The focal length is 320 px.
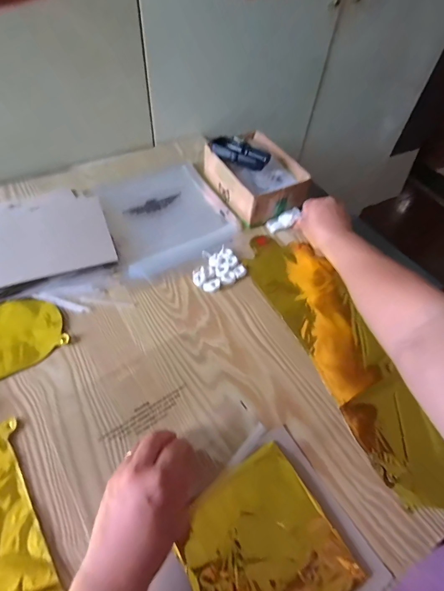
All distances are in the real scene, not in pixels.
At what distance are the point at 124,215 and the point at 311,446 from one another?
0.470 m

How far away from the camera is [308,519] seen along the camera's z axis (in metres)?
0.329

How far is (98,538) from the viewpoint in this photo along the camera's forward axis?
0.837 ft

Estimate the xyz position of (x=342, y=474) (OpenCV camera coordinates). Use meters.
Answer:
(0.133, 0.199, 0.359)

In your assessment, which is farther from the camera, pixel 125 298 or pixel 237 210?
pixel 237 210

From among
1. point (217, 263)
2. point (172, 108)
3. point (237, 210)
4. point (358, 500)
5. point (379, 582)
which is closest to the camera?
point (379, 582)

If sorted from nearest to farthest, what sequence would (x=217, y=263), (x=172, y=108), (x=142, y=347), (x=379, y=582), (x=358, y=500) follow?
1. (x=379, y=582)
2. (x=358, y=500)
3. (x=142, y=347)
4. (x=217, y=263)
5. (x=172, y=108)

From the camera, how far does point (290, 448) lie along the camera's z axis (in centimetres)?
37.0

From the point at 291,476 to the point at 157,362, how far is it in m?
0.205

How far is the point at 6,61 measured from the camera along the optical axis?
0.590 meters

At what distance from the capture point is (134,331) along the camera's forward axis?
0.449m

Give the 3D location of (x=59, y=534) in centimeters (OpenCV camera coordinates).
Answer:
(-15.6, 23.0, 31.1)

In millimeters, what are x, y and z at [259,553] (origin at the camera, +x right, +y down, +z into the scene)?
(37, 250, 313)

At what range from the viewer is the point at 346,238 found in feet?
1.544

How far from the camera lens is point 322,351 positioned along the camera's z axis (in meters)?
0.463

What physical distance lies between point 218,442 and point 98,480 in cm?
13.2

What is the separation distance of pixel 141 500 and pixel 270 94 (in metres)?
1.135

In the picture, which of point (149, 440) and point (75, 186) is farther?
point (75, 186)

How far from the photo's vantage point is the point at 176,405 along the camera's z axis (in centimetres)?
39.2

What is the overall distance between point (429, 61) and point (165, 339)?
138.3 cm

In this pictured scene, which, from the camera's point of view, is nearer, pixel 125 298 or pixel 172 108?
pixel 125 298

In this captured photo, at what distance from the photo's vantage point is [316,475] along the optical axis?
0.355 metres

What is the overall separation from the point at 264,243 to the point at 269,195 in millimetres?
82
